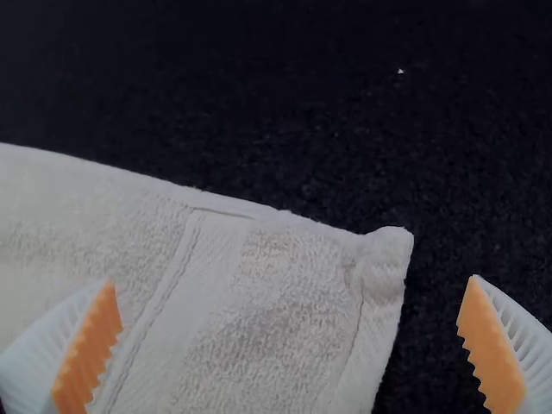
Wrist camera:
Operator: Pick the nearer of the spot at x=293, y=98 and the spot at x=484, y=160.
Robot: spot at x=484, y=160
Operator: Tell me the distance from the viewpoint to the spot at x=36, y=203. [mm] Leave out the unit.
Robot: 202
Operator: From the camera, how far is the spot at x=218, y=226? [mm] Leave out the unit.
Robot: 174
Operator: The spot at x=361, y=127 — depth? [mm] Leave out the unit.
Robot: 187
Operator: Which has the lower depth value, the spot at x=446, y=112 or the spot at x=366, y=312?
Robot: spot at x=366, y=312
